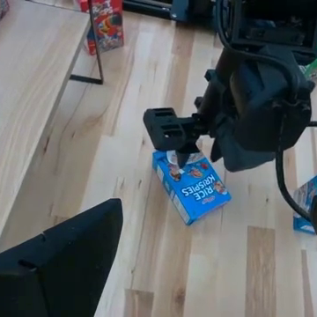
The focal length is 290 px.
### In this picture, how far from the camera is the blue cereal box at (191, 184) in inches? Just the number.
17.2

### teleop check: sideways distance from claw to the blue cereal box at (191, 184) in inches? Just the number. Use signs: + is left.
+0.4

